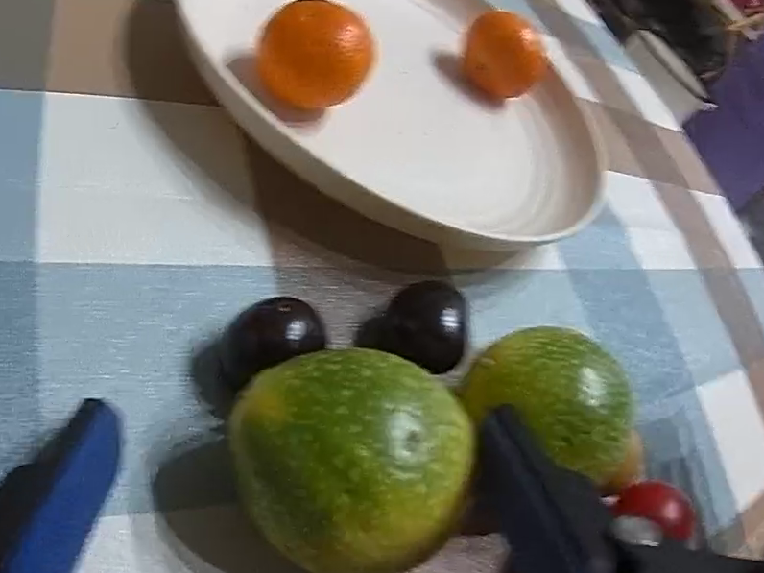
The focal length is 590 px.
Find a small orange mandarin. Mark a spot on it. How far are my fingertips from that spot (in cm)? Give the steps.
Where the fingertips would meet: pixel (297, 407), depth ≈ 13.1 cm
Small orange mandarin: pixel (316, 43), depth ≈ 18.1 cm
Ahead = object depth − fingertip depth = 18.1 − 13.1 = 5.0 cm
Right of the fingertips ≈ 0.6 cm
Down from the fingertips ≈ -10.2 cm
Total distance = √(ahead² + right² + down²) = √(5.0² + 0.6² + (-10.2)²) = 11.4 cm
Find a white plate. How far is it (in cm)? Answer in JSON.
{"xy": [417, 152], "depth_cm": 22.1}
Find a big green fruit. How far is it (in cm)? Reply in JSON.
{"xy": [353, 450], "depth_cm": 9.5}
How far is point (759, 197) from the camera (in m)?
1.16
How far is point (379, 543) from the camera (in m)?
0.09
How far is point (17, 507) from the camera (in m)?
0.07
